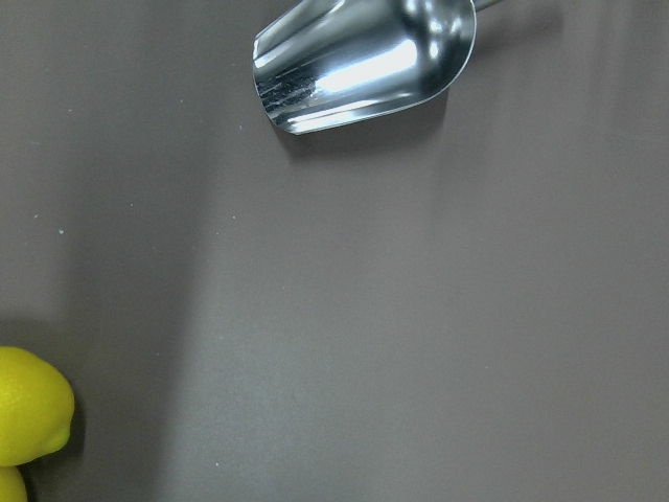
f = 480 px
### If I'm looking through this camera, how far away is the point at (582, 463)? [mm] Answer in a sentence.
From the viewpoint of this photo, the point at (582, 463) is 379 millimetres away.

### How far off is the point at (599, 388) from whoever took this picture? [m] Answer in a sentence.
The point at (599, 388) lies at roughly 0.376 metres from the camera.

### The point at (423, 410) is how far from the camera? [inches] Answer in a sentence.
Looking through the camera, the point at (423, 410) is about 14.4 inches away.

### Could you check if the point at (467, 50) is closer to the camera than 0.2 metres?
Nope

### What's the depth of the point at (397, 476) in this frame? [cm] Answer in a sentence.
The camera sees the point at (397, 476) at a depth of 36.7 centimetres.

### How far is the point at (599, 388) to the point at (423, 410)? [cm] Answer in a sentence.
The distance of the point at (599, 388) from the point at (423, 410) is about 14.0 centimetres.

